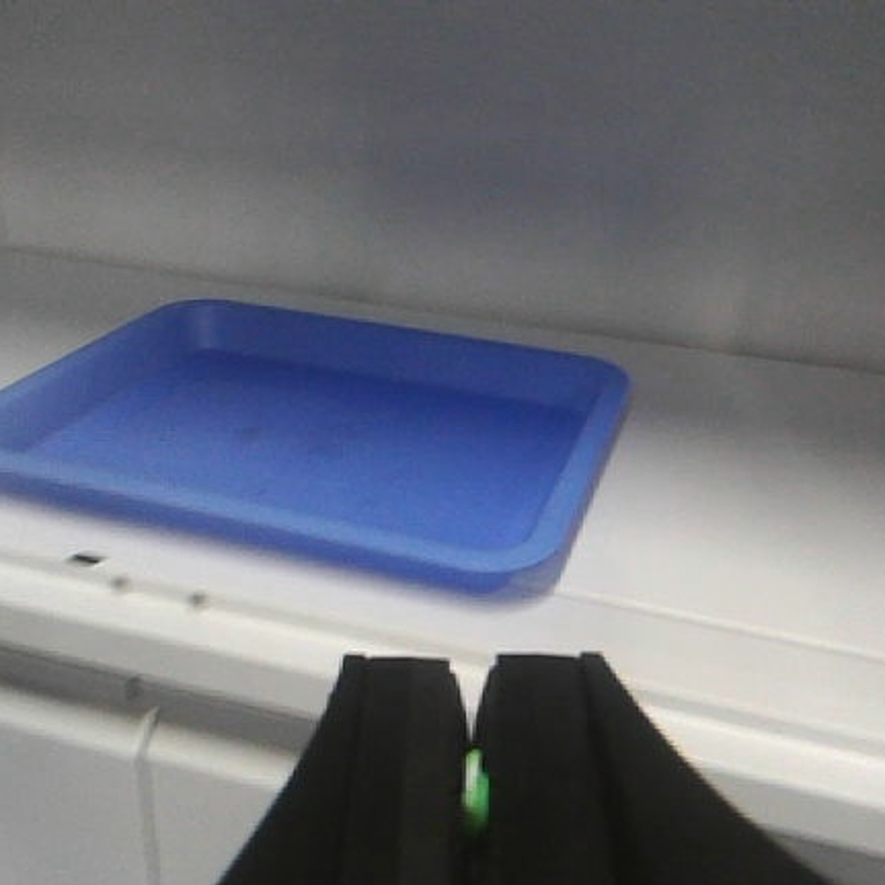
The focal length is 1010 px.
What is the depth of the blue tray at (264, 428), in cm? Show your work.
True size ≈ 32.8 cm
Edges: (9, 386), (592, 483)
Size in pixels = √((592 - 9)² + (483 - 386)²) = 591 px
Distance from the camera = focal length × true size / size in pixels = 1010 × 32.8 / 591 = 56.1 cm
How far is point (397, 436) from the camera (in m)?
0.599
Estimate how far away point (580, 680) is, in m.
0.115
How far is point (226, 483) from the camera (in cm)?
54.1
